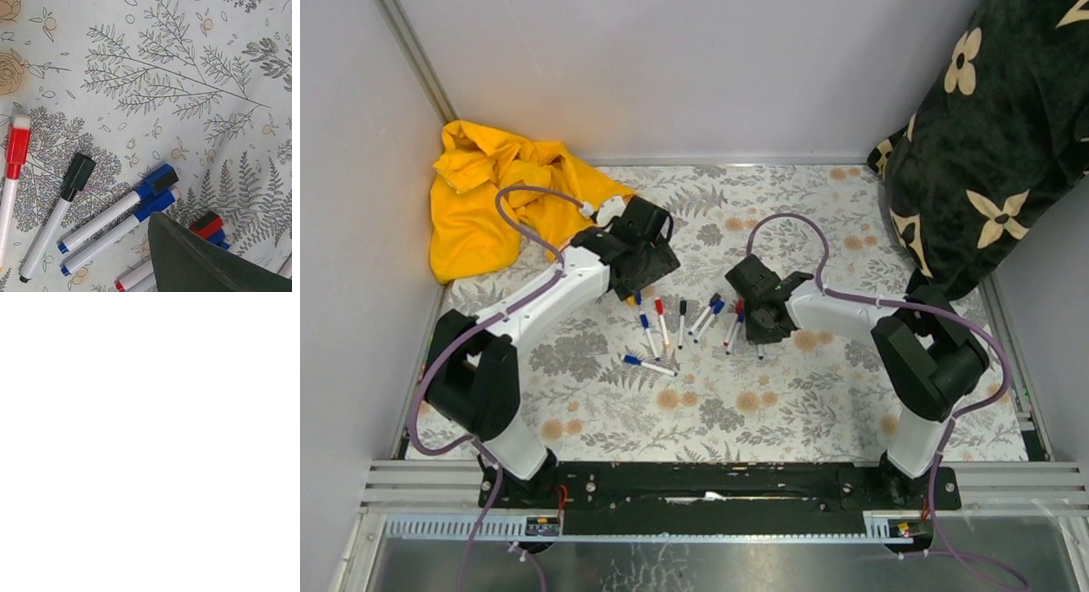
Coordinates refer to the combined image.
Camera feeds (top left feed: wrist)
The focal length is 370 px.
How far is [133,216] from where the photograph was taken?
0.952ft

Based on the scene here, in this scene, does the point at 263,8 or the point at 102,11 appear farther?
the point at 263,8

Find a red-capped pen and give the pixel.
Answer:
(11, 187)

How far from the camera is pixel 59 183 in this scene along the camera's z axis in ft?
0.858

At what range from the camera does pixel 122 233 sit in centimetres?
28.6

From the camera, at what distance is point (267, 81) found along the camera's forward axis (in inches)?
12.94

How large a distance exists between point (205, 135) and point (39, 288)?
17.9 cm

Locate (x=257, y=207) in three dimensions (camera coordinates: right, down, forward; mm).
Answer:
(98, 57, 362)

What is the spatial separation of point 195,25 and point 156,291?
22.2 centimetres

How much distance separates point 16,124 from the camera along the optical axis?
0.739ft

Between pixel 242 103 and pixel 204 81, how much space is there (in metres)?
0.043

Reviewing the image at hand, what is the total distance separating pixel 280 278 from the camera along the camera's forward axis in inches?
3.45

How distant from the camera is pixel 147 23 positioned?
0.871 ft

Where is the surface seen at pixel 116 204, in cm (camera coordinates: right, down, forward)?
(-2.3, 4.4, 28.4)

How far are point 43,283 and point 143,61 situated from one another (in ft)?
0.597

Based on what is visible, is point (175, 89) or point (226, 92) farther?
point (226, 92)

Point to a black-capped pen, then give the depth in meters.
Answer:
(58, 211), 0.257 meters

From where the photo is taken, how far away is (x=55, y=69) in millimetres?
242

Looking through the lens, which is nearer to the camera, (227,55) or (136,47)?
(136,47)
